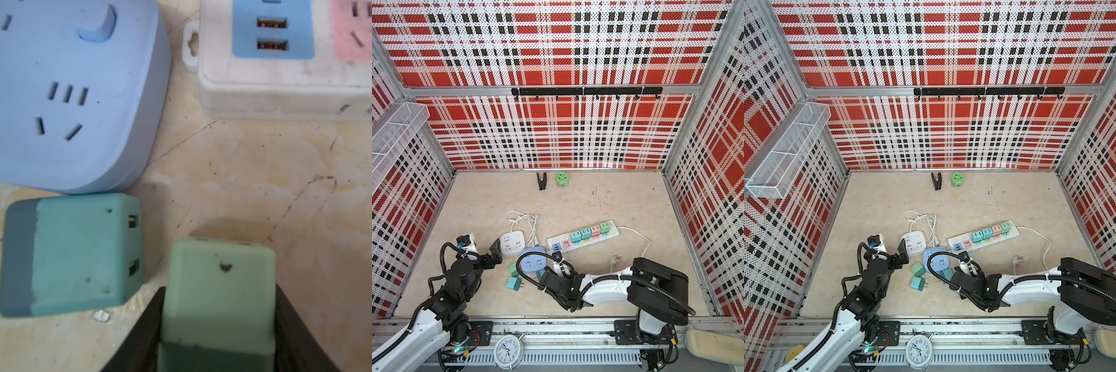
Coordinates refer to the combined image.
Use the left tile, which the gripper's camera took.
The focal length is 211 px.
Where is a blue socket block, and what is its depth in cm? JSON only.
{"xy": [32, 89], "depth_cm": 8.4}
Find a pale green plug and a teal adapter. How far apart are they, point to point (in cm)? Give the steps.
Pale green plug: pixel (220, 308), depth ≈ 7.4 cm
Teal adapter: pixel (72, 256), depth ≈ 7.7 cm
Gap in the image plane ≈ 5.7 cm
Depth gap = 7.7 - 7.4 = 0.3 cm
Distance = √(gap in the image plane² + depth gap²) = √(5.7² + 0.3²) = 5.7 cm
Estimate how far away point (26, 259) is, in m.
0.08
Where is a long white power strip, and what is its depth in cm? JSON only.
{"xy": [366, 86], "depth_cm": 8.6}
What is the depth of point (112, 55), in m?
0.09
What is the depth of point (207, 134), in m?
0.11
